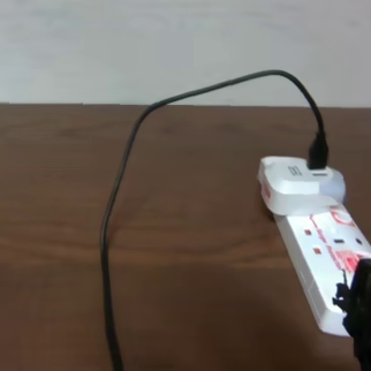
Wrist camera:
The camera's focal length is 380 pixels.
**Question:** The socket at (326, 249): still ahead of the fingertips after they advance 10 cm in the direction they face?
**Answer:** yes

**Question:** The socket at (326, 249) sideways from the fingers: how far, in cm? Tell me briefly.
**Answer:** Approximately 13.7 cm to the right.

